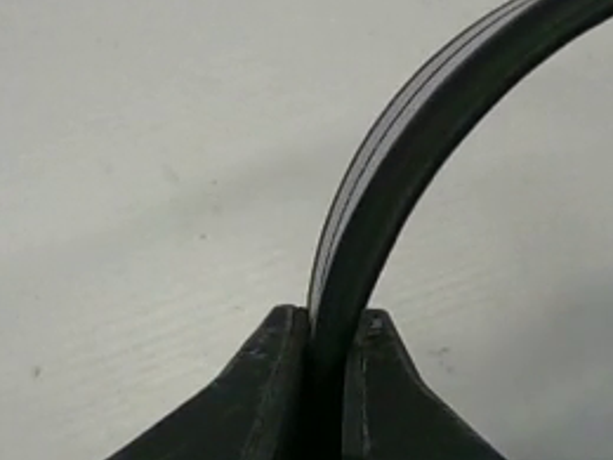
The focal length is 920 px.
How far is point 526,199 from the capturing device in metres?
0.34

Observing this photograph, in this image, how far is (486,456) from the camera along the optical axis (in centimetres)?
8.7

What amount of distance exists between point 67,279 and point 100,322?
1.7cm

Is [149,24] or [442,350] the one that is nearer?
[442,350]

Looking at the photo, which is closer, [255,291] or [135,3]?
[255,291]

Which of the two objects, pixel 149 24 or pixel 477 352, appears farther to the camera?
pixel 149 24

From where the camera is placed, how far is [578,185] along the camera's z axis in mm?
341

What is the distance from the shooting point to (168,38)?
33.4 cm

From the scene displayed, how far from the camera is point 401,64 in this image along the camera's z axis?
346 millimetres

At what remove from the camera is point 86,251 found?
30.3cm

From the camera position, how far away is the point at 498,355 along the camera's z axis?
12.29 inches

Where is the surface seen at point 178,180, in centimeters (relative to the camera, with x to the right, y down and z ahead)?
(-4.3, -1.7, 31.6)

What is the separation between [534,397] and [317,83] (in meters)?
0.14

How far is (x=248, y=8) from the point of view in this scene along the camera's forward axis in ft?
1.13

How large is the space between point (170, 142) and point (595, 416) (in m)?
0.17

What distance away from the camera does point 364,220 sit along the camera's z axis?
0.12m

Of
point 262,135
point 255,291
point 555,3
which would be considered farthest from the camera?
point 262,135

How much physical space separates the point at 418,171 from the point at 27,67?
23.2 cm

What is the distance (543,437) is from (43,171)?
0.19m

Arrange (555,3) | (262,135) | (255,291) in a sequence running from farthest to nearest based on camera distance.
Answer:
(262,135) → (255,291) → (555,3)

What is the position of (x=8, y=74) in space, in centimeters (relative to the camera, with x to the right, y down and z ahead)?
(-10.1, -5.3, 31.9)

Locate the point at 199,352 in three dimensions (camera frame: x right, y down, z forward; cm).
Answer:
(-3.4, 3.9, 29.7)

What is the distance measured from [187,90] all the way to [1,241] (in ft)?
0.27
